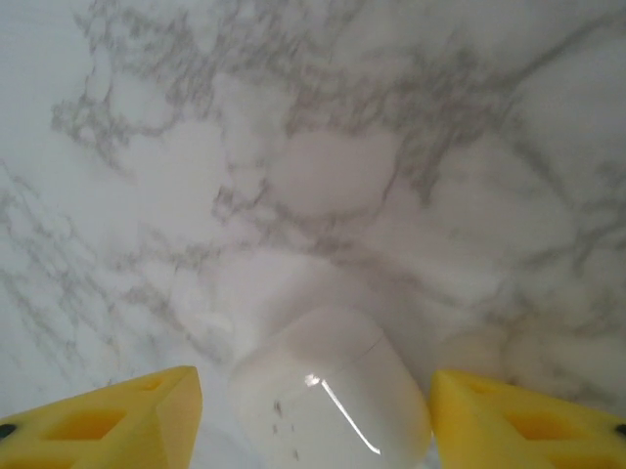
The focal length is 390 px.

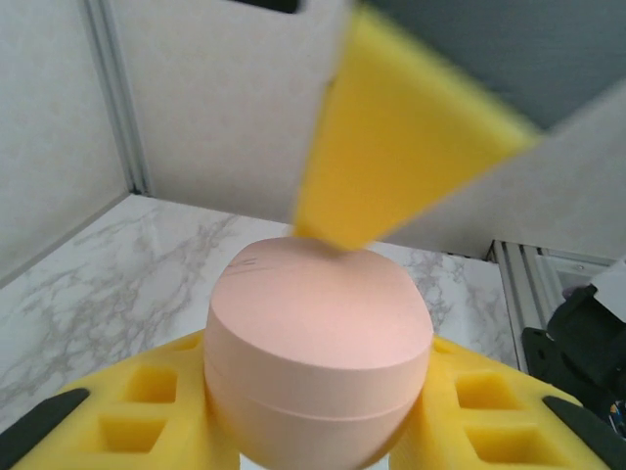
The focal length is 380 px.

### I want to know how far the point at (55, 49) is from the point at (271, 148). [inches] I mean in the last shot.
roughly 14.6 inches

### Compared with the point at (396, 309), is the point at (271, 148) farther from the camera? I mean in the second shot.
yes

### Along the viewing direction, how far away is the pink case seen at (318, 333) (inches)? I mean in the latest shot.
roughly 2.1 inches

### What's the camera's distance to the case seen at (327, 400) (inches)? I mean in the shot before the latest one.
roughly 3.4 inches

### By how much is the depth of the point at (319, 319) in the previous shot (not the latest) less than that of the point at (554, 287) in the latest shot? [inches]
19.2 inches

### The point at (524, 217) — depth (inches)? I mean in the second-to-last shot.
roughly 3.0 inches

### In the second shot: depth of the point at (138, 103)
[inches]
roughly 28.9 inches

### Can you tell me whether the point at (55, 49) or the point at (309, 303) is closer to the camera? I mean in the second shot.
the point at (309, 303)

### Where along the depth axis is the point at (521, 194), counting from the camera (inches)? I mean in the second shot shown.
roughly 24.8 inches

